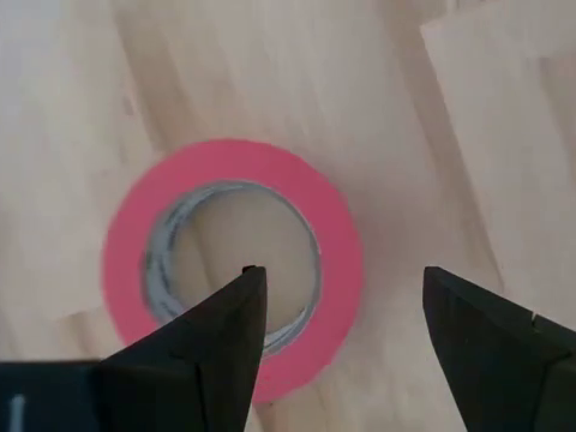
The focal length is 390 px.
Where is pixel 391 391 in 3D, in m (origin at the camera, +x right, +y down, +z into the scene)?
(0.053, 0.089, 0.192)

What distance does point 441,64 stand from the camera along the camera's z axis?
0.183m

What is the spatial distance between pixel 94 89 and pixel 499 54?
0.203 metres

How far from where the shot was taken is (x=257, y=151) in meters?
0.172

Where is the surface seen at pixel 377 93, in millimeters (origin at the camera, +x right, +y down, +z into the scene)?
(44, -60, 187)

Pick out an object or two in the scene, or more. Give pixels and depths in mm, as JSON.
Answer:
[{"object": "pink-red tape", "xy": [231, 162], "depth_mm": 174}]

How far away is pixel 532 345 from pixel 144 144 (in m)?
0.191

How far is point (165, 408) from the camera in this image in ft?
0.161

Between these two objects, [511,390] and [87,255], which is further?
[87,255]

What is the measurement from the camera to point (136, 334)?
0.181 meters

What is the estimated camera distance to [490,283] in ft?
0.603

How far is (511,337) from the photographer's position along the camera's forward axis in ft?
0.211

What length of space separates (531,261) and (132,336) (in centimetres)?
19.2

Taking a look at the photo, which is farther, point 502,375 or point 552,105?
point 552,105

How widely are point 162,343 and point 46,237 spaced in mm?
183

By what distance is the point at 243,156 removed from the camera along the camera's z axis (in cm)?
17.3

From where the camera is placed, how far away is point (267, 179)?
17.1 cm
